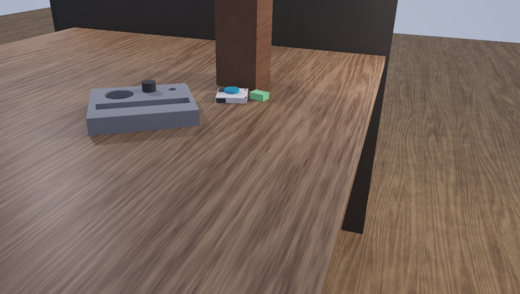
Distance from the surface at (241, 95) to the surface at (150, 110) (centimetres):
21 cm
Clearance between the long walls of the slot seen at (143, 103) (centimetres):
3 cm
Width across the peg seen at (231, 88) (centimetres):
3 cm
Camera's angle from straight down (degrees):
65 deg
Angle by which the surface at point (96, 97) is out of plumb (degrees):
90 deg
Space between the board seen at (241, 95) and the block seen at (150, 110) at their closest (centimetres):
5 cm
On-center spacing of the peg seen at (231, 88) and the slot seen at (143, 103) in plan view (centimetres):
20 cm
